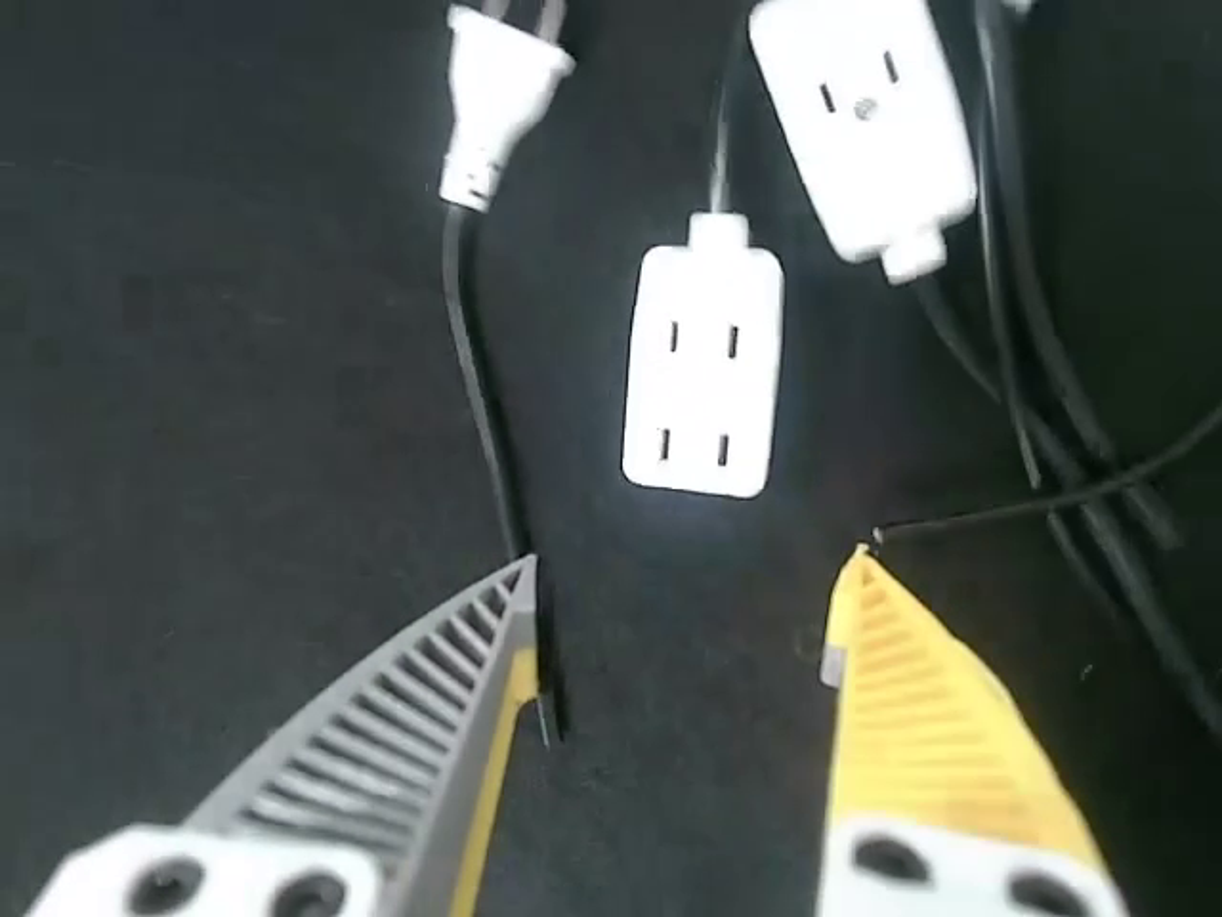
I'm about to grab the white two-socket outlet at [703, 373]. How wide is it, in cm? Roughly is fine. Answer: about 3 centimetres
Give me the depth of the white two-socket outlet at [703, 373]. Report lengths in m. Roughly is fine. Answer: about 0.18 metres
